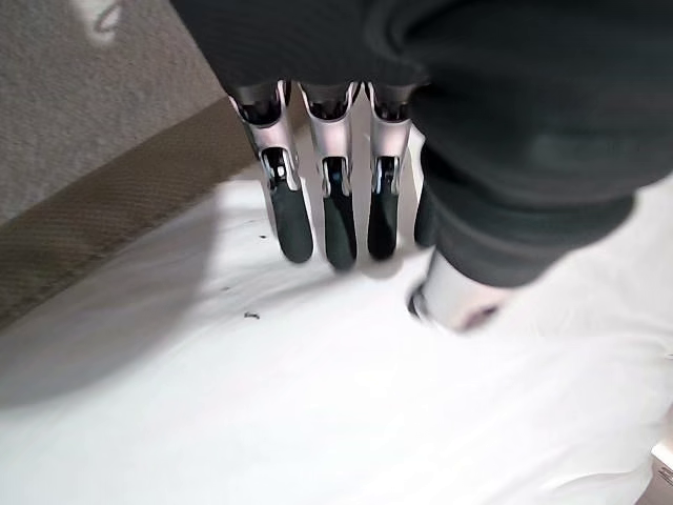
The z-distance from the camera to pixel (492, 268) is 9 cm.
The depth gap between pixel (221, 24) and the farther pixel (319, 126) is 7 cm.
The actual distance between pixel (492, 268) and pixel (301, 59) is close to 7 cm.
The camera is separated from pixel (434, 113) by 6 cm.
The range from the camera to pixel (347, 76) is 7 cm.
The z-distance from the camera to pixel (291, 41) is 7 cm.
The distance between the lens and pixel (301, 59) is 7 cm.
